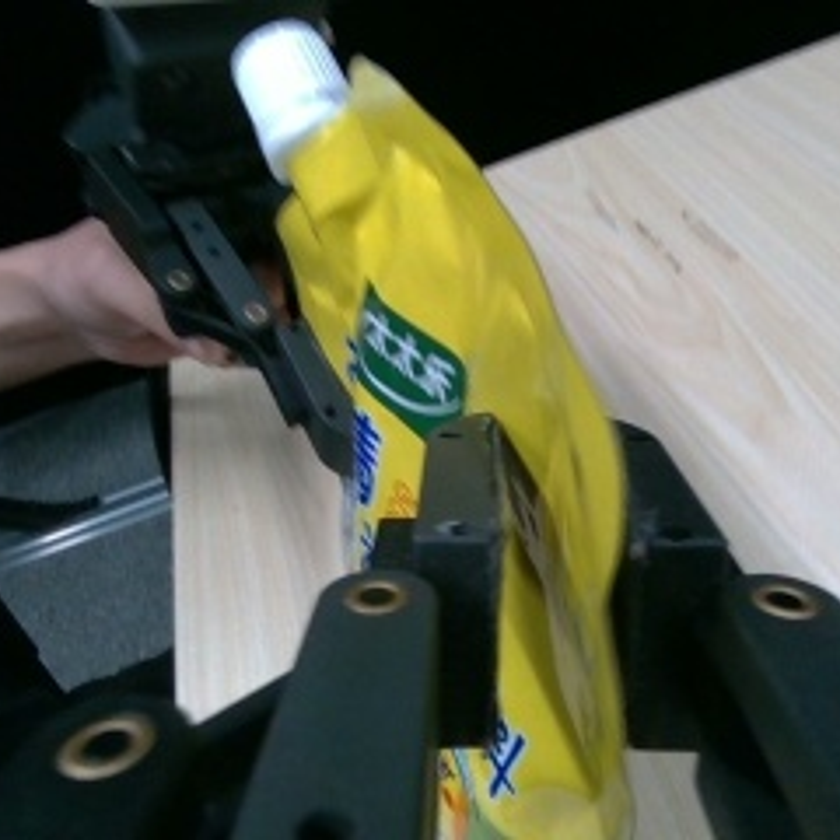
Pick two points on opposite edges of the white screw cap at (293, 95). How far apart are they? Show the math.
Actual size ≈ 2.0 cm
Endpoints: (251, 113), (342, 76)
Apparent size = √((342 - 251)² + (113 - 76)²) = 98 px
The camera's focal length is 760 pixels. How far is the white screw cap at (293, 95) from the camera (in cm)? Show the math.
Depth = focal length · actual size / apparent size = 760 · 2.0 / 98 = 15.5 cm
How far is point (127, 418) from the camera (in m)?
1.520
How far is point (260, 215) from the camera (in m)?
0.236
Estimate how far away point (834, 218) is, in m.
0.368
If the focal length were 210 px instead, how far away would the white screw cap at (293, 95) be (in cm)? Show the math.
Depth = focal length · actual size / apparent size = 210 · 2.0 / 98 = 4.3 cm
